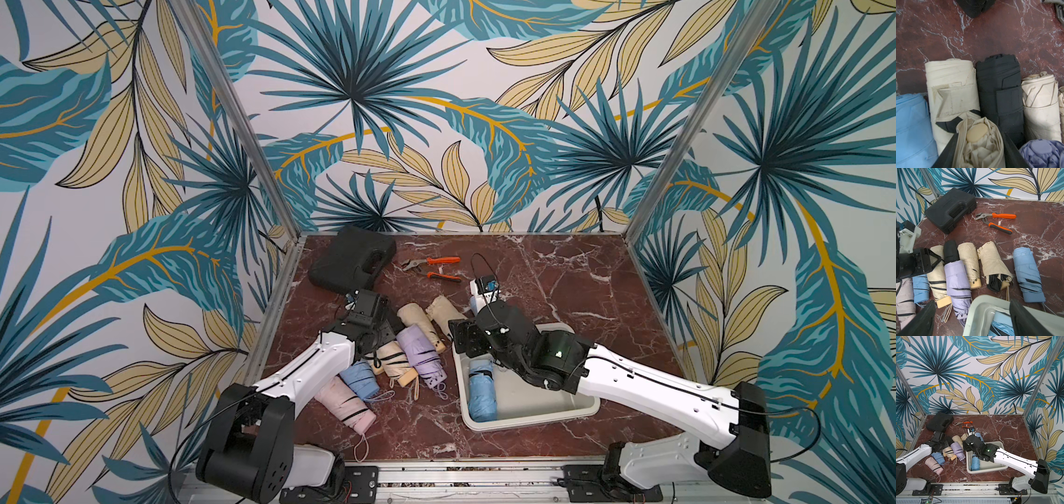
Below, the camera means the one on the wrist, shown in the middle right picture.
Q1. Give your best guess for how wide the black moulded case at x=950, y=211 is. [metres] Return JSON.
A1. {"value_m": 0.234}

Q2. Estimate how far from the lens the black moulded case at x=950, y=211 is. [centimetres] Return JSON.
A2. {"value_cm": 46.6}

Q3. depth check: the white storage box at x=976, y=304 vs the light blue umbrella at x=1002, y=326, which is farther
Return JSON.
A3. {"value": "light blue umbrella"}

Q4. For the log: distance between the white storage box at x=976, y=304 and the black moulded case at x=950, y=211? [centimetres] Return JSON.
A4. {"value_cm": 41.5}

